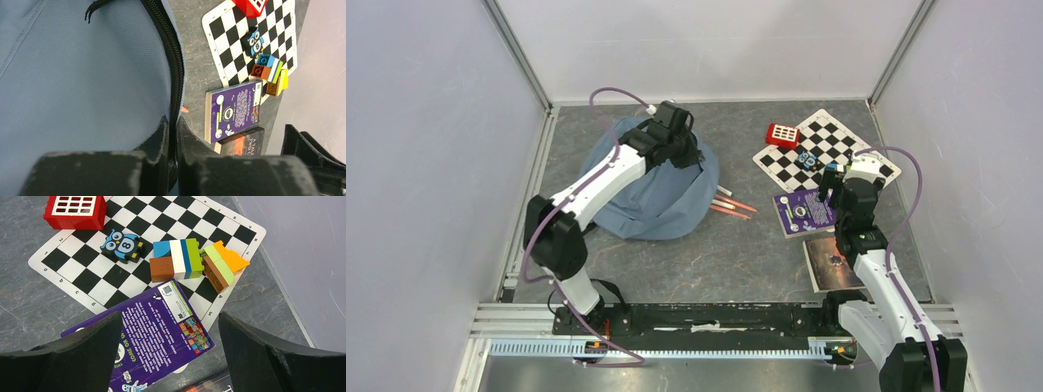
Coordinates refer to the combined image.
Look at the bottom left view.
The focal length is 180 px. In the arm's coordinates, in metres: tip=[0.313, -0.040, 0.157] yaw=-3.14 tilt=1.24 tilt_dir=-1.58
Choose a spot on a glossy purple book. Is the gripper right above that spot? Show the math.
Glossy purple book: at (163, 335)
Where the gripper would land: (167, 334)
Gap right in the picture: about -0.006 m
Gap up in the picture: about 0.000 m
Picture right, in the arm's axes = (cos(yaw), sin(yaw)) = (cos(-3.14), sin(-3.14)) = (-1.000, -0.002)
Picture up, in the arm's axes = (-sin(yaw), cos(yaw)) = (0.002, -1.000)
Move = gap right * picture right + gap up * picture up = -0.006 * (-1.000, -0.002) + 0.000 * (0.002, -1.000) = (0.006, 0.000) m
New position = tip + move = (0.313, -0.040) + (0.006, 0.000) = (0.319, -0.040) m
Length of the move = sqrt(0.006^2 + 0.000^2) = 0.006 m
Lined up (within 0.02 m)? 0.006 < 0.02, so yes
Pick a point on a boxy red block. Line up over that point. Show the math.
Boxy red block: at (75, 212)
Where the gripper would land: (167, 334)
Gap right in the picture: about -0.169 m
Gap up in the picture: about 0.214 m
Picture right, in the arm's axes = (cos(yaw), sin(yaw)) = (cos(-3.14), sin(-3.14)) = (-1.000, -0.002)
Picture up, in the arm's axes = (-sin(yaw), cos(yaw)) = (0.002, -1.000)
Move = gap right * picture right + gap up * picture up = -0.169 * (-1.000, -0.002) + 0.214 * (0.002, -1.000) = (0.169, -0.214) m
New position = tip + move = (0.313, -0.040) + (0.169, -0.214) = (0.482, -0.254) m
Length of the move = sqrt(0.169^2 + (-0.214)^2) = 0.273 m
Lined up to begin with (within 0.02 m)? 0.273 >= 0.02, so no
